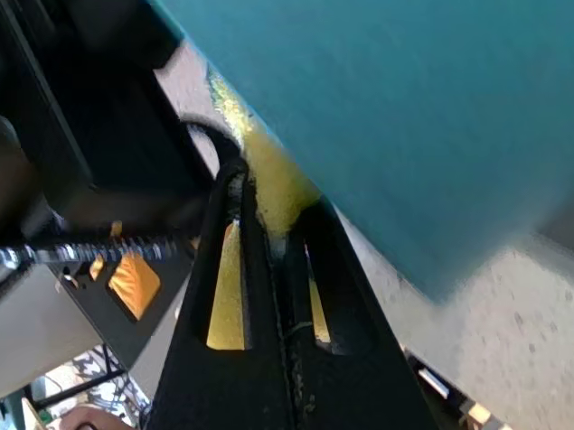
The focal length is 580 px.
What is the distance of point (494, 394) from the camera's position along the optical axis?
1.079ft

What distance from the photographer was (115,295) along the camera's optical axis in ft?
1.861

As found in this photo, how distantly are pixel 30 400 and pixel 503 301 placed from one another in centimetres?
196.1

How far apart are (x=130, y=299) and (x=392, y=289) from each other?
29.9 centimetres

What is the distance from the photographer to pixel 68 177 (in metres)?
0.136

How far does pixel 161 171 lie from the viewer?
157 millimetres

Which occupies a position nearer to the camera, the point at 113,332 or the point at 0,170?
the point at 0,170

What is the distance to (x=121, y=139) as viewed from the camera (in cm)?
15.1

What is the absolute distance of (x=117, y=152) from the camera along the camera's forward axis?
5.79 inches

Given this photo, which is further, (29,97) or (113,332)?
(113,332)

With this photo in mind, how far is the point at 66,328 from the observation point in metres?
1.810

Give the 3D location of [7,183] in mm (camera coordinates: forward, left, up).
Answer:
(160, 81, 9)

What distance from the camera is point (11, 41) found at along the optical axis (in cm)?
14.2

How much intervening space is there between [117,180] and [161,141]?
0.027m

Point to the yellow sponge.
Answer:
(277, 182)

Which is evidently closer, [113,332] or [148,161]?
[148,161]

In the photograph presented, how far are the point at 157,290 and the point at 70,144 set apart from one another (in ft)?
1.333

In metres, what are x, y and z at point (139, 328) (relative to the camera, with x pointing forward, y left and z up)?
(0.541, 0.140, -0.107)
